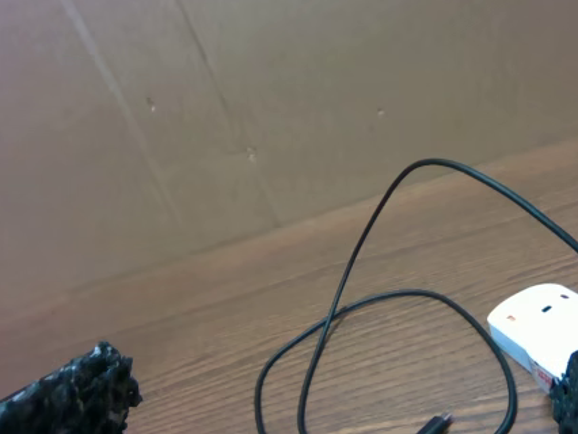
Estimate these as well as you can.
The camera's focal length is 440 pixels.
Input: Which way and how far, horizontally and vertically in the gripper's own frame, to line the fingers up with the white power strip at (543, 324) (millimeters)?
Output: Right by 125 mm / down by 117 mm
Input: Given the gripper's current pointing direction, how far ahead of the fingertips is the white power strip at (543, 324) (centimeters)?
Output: 15.9 cm
